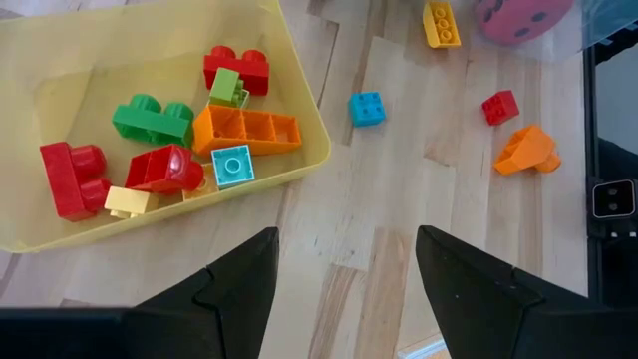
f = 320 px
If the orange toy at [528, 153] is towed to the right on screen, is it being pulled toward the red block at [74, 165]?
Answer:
No.
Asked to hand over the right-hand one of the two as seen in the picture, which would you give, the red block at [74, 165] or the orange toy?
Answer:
The orange toy.
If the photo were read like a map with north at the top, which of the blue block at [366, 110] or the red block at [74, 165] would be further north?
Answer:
The blue block.
